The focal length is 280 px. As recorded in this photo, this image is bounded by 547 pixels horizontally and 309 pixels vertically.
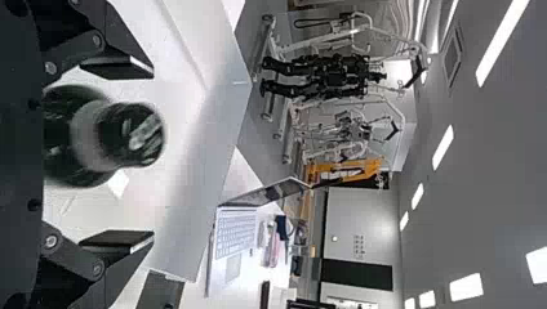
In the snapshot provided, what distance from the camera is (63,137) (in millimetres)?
123
